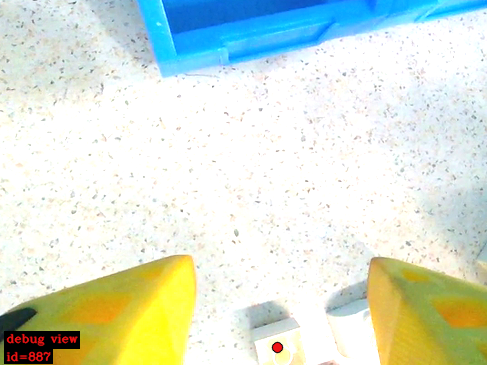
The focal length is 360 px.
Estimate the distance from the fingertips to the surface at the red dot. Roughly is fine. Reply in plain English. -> Estimated at 169 mm.
